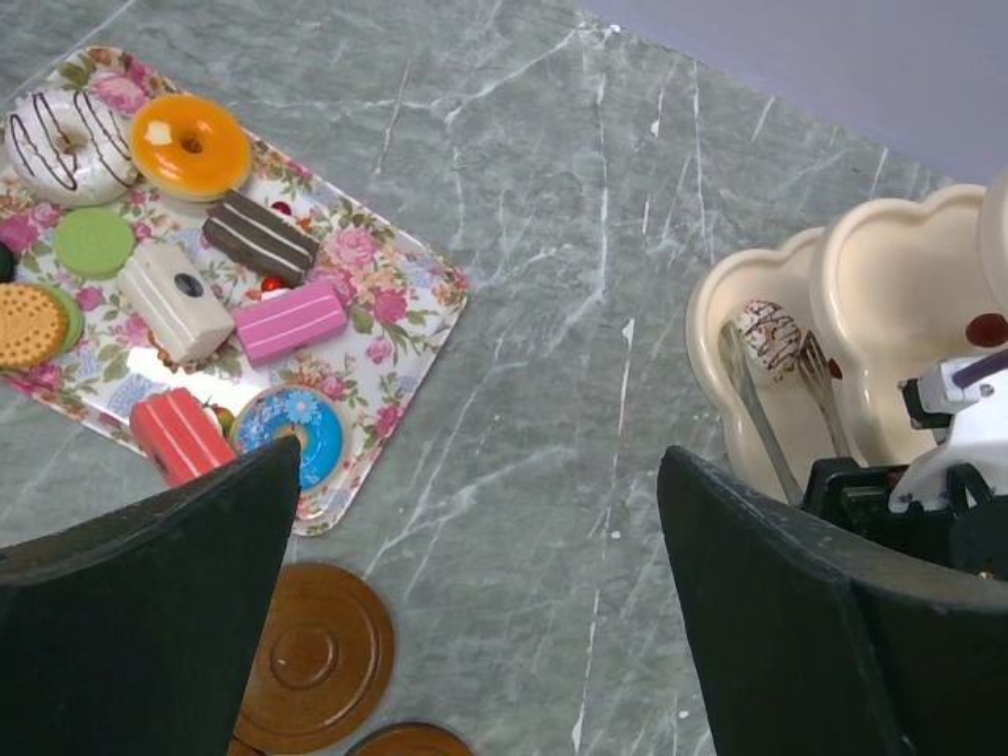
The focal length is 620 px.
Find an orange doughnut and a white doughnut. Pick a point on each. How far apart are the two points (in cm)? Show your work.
Orange doughnut: pixel (191, 148), depth: about 40.0 cm
White doughnut: pixel (65, 142), depth: about 36.4 cm
Offset across the image: about 5.8 cm
Depth offset = 40.0 - 36.4 = 3.6 cm
Straight-line distance = sqrt(offset across the image^2 + depth offset^2) = sqrt(5.8^2 + 3.6^2) = 6.8 cm
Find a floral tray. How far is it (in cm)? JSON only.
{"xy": [403, 295], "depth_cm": 44.3}
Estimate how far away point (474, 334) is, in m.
0.459
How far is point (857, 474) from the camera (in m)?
0.308
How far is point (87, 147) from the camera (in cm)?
36.5
